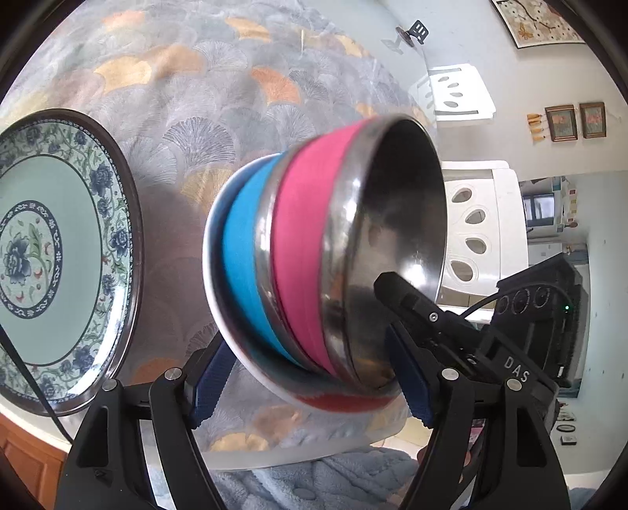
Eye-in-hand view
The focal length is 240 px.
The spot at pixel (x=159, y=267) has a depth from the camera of 123 millimetres.
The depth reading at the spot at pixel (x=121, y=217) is 93 millimetres.
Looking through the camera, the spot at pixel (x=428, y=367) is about 76 millimetres away.
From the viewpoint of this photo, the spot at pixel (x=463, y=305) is 391 millimetres away.
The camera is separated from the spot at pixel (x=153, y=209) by 121 millimetres.
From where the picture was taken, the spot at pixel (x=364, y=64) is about 264 millimetres away.
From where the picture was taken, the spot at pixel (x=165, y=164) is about 123 millimetres away.
